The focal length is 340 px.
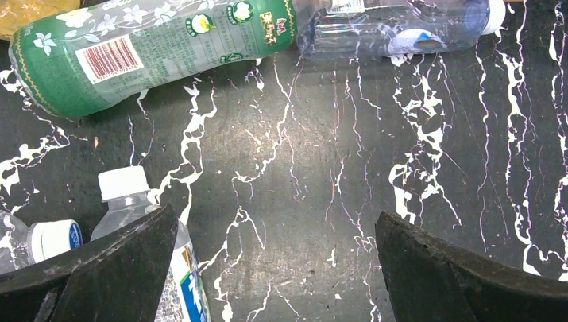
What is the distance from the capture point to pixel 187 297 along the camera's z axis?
21.8cm

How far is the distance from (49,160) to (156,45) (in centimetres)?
13.2

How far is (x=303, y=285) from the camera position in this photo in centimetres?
29.6

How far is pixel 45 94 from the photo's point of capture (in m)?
0.210

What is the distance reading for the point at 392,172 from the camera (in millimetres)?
320

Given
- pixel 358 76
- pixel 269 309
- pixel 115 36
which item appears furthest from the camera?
pixel 358 76

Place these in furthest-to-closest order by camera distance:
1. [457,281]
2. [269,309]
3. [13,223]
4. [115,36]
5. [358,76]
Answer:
[358,76] → [269,309] → [13,223] → [115,36] → [457,281]

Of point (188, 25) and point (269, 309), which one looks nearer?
point (188, 25)

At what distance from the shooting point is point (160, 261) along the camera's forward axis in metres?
0.129

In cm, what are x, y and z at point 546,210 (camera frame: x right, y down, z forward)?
(27.3, 5.1, 35.5)

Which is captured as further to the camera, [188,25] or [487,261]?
[188,25]

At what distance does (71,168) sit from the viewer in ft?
0.856

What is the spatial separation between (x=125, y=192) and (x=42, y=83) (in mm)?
82

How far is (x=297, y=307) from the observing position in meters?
0.293

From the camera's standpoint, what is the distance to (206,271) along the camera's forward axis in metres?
0.279

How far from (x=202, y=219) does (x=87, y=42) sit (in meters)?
0.150

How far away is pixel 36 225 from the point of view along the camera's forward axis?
22.1 cm

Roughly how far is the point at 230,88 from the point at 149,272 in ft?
0.656

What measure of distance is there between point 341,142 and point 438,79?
0.119 meters

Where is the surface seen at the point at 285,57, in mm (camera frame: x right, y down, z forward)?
(1, -90, 303)

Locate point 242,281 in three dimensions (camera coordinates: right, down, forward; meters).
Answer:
(-0.035, 0.102, 0.285)

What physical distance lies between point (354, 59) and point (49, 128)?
26.0 cm

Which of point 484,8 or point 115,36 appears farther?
point 484,8
